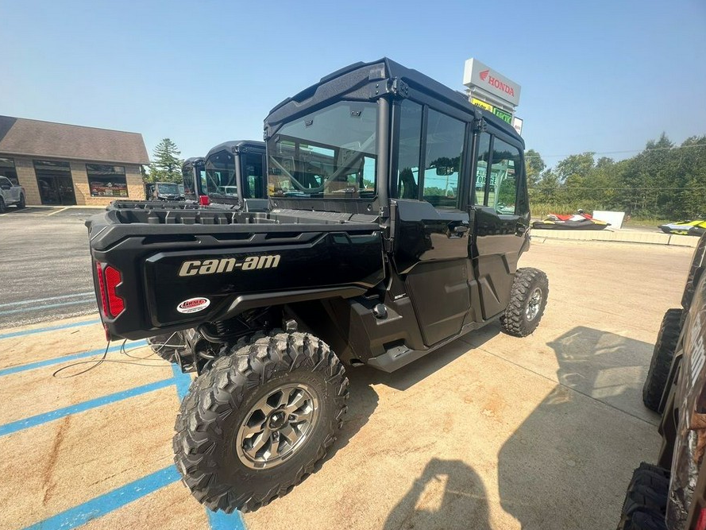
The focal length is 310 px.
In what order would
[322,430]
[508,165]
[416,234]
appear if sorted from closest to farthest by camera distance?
[322,430]
[416,234]
[508,165]

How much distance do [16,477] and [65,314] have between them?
335 cm

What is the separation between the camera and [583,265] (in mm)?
9539

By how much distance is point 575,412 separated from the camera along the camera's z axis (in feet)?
8.93

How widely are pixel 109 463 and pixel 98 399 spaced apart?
87 centimetres

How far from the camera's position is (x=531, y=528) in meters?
1.73

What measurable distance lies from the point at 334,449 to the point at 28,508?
5.78 ft

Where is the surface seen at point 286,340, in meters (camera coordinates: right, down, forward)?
(-0.40, 0.45, 1.86)

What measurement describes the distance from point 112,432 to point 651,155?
6782cm

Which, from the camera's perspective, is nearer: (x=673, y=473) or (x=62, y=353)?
(x=673, y=473)

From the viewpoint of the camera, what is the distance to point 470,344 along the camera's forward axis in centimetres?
399

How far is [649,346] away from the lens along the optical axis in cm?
404

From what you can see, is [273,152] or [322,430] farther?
[273,152]

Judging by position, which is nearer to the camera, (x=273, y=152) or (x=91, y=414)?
(x=91, y=414)

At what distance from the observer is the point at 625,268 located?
30.4 feet

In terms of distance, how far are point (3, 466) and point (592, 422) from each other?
14.0 feet

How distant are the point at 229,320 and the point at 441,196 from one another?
79.5 inches

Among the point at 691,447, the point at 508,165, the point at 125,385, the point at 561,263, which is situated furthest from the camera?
the point at 561,263

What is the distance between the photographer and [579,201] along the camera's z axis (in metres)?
42.6

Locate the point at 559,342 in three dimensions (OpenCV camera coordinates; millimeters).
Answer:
(2712, 1021, 4099)

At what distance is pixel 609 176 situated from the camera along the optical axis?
57.0 meters

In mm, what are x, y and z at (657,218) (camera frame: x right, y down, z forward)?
(35619, -5506, 36521)

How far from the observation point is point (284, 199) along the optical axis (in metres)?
3.19
